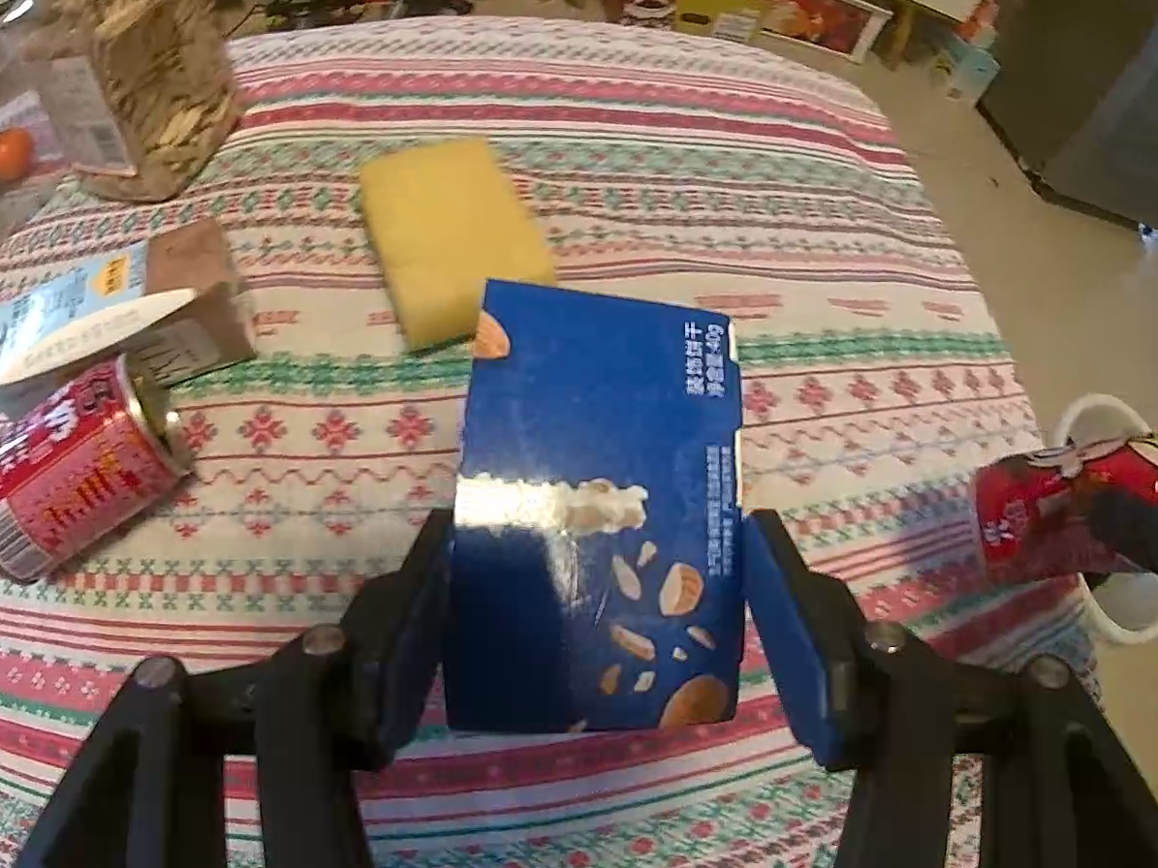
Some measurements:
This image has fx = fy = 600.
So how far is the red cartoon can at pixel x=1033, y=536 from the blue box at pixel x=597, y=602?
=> 16.0 centimetres
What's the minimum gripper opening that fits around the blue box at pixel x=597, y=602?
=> 5.5 centimetres
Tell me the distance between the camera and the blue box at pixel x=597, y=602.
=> 10.4 centimetres
